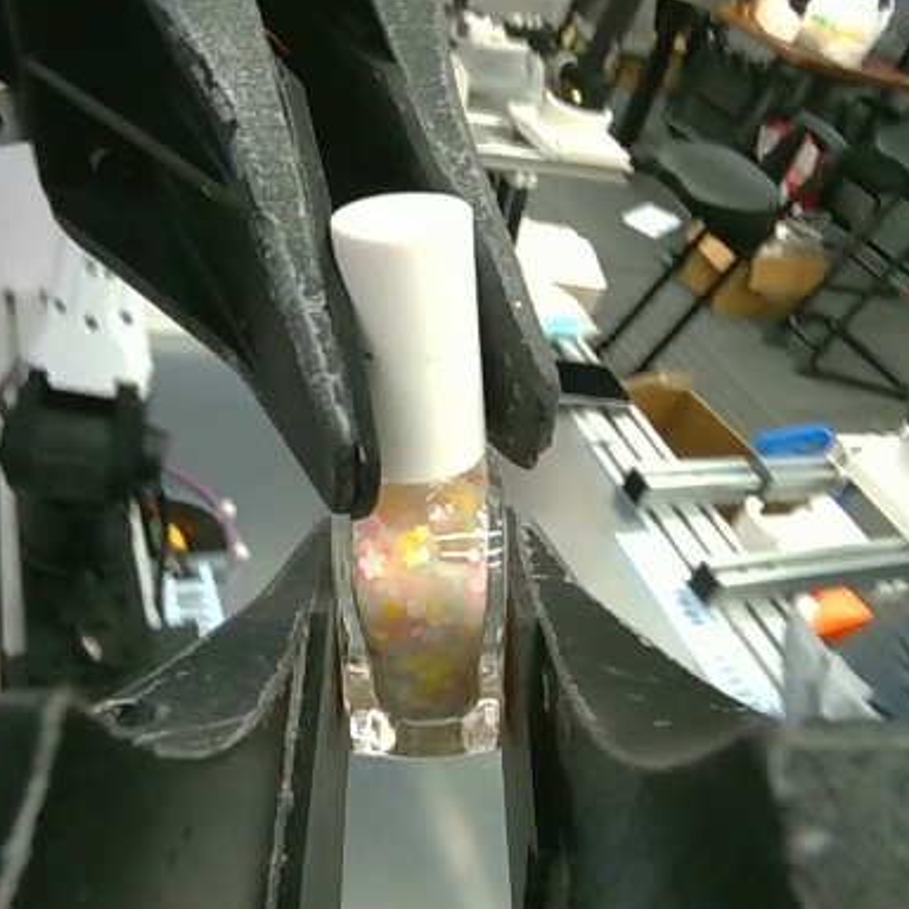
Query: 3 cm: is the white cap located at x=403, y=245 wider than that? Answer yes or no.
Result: No
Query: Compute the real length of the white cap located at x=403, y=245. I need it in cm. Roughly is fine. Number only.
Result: 3
